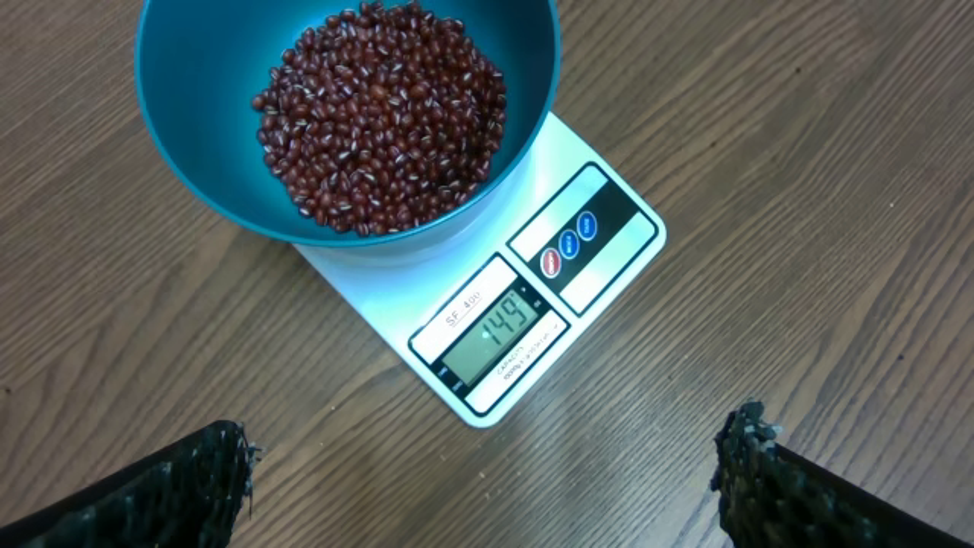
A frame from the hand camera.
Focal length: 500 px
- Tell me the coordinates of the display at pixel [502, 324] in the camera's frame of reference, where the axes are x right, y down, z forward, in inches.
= (0.3, 1.0, 10.2)
